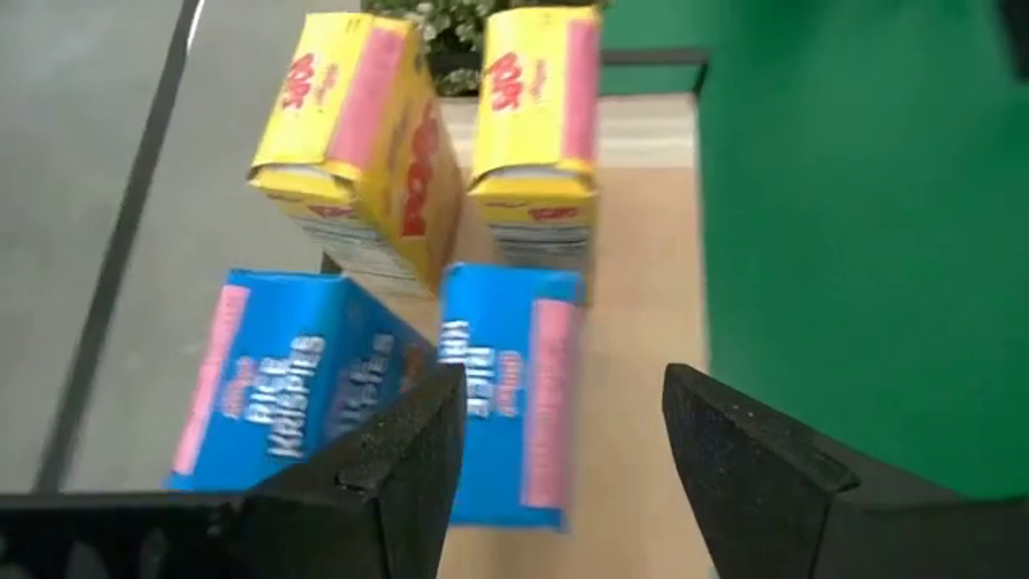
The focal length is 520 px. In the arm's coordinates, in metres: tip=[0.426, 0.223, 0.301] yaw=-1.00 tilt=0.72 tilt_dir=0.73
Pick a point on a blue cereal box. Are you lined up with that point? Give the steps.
Blue cereal box: pixel (508, 330)
Going straight down, the gripper lands at: (574, 407)
Offset right in the image ≈ -0.016 m
Offset up in the image ≈ 0.020 m
Image right, in the arm's axes = (cos(yaw), sin(yaw)) = (cos(-1.00), sin(-1.00)) = (0.540, -0.841)
Image up, in the arm's axes = (-sin(yaw), cos(yaw)) = (0.841, 0.540)
Move = offset right * image right + offset up * image up = -0.016 * (0.540, -0.841) + 0.020 * (0.841, 0.540) = (0.008, 0.024) m
Target = tip + move = (0.426, 0.223) + (0.008, 0.024) = (0.434, 0.247) m
Length of the move = sqrt(0.008^2 + 0.024^2) = 0.025 m
Lined up (within 0.02 m)? 0.025 >= 0.02, so no
